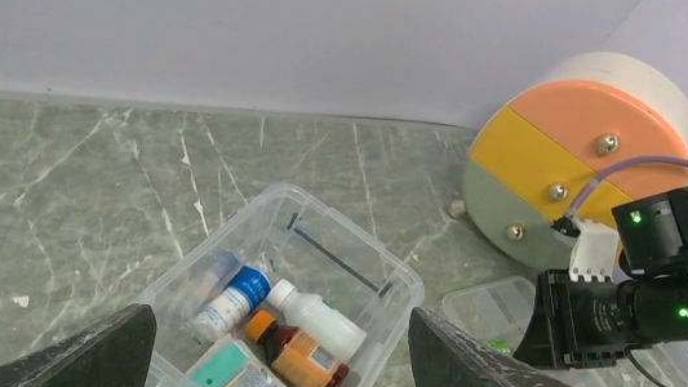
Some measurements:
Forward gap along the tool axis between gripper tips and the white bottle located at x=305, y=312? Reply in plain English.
Around 18.8 cm to go.
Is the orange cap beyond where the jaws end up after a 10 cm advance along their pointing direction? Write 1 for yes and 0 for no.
1
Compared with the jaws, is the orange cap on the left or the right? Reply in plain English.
I'd say left.
